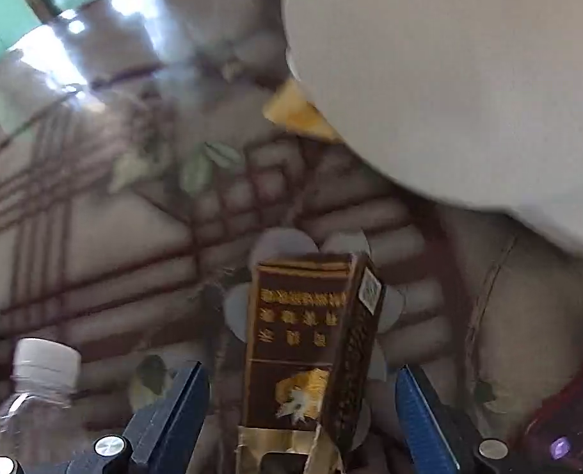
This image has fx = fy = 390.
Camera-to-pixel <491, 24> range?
The distance between the lens and pixel <491, 24> is 4.5 inches.
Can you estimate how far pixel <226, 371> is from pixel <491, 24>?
distance from pixel <491, 24> to pixel <226, 371> is roughly 6.8 inches
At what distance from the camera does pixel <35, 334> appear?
Pixel <35, 334> lies at roughly 7.4 inches from the camera.
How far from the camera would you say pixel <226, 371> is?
The range from the camera to pixel <226, 371> is 6.3 inches.
